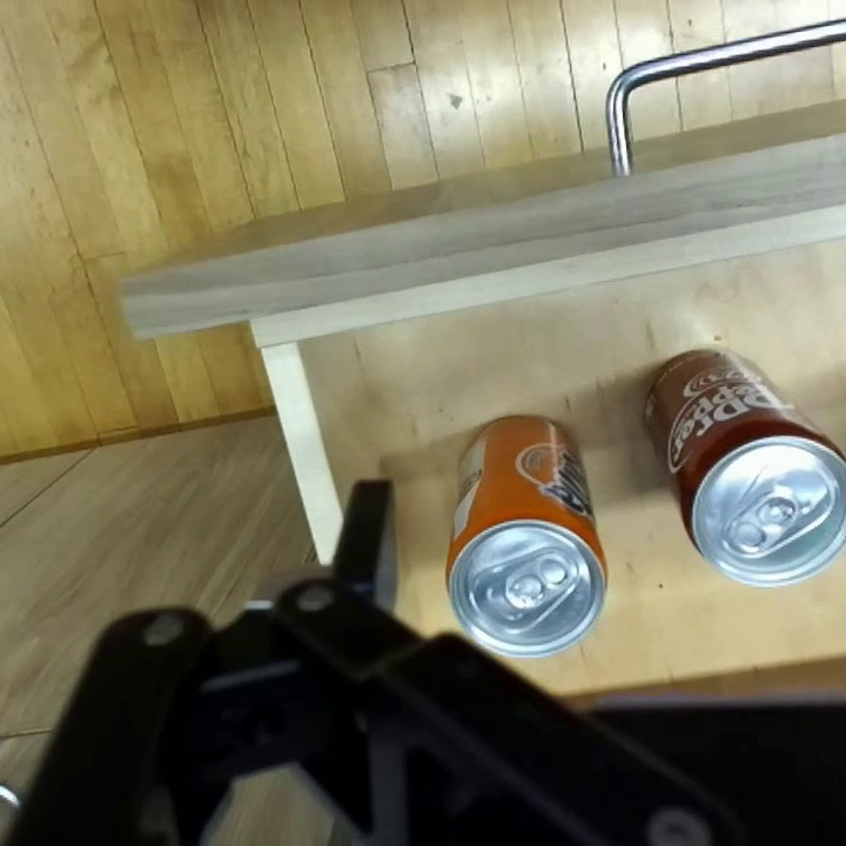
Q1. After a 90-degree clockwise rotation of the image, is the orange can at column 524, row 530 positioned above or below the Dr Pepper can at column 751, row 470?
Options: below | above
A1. above

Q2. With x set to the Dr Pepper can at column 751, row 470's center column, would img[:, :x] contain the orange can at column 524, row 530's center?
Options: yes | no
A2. yes

